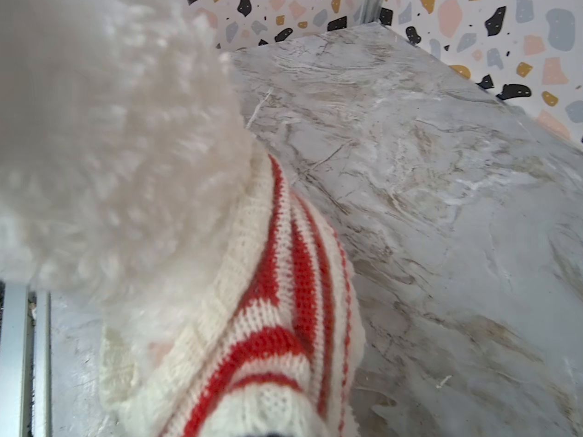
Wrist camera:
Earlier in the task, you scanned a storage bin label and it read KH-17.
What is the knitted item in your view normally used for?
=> Being worn for warmth
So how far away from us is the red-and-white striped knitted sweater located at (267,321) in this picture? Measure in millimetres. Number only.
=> 86
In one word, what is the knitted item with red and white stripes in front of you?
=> Sweater
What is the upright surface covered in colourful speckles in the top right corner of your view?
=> A terrazzo-patterned wall
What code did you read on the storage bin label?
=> The storage bin label read KH-17.
